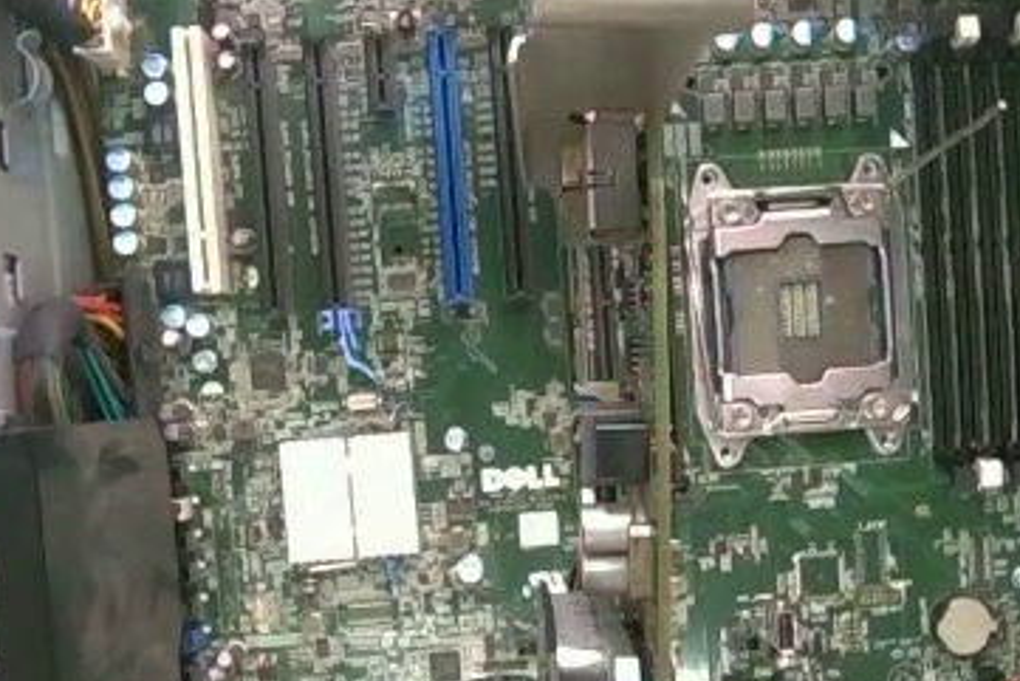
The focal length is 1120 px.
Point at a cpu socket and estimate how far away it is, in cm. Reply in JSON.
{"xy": [798, 269], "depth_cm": 38.3}
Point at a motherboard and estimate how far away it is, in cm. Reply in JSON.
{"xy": [396, 346], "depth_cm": 38.0}
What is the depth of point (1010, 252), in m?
0.385
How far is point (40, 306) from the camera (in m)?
0.319
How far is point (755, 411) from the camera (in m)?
0.383
